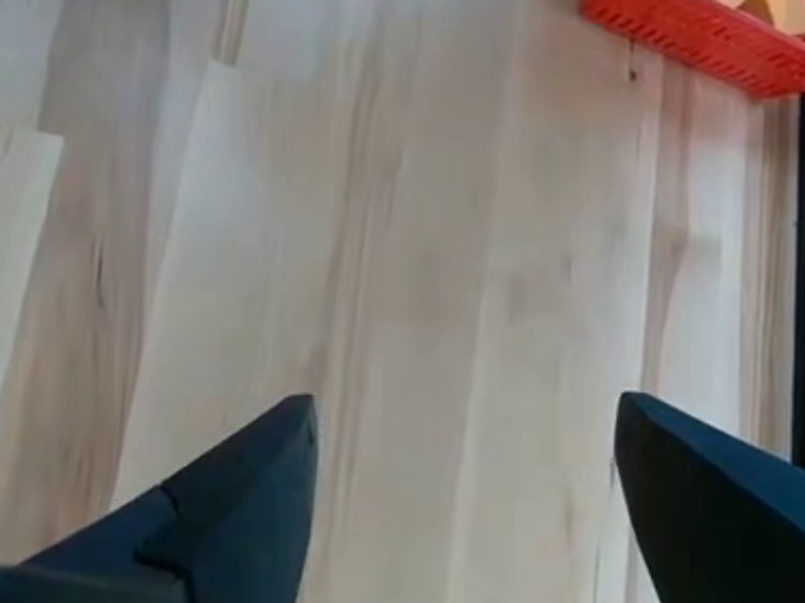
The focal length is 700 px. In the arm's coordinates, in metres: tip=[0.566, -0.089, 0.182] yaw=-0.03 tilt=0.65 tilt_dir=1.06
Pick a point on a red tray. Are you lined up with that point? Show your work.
Red tray: at (777, 63)
Where the gripper would land, going straight down: (283, 442)
Error right in the image ≈ 0.235 m
Error up in the image ≈ 0.189 m
Image right, in the arm's axes = (cos(yaw), sin(yaw)) = (cos(-0.03), sin(-0.03)) = (1.000, -0.030)
Image up, in the arm's axes = (-sin(yaw), cos(yaw)) = (0.030, 1.000)
Move = error right · image right + error up · image up = 0.235 · (1.000, -0.030) + 0.189 · (0.030, 1.000) = (0.241, 0.182) m
Goal = tip + move = (0.566, -0.089) + (0.241, 0.182) = (0.807, 0.093) m
Length of the move = √(0.241² + 0.182²) = 0.302 m
Lined up (within 0.02 m)? 0.302 ≥ 0.02, so no
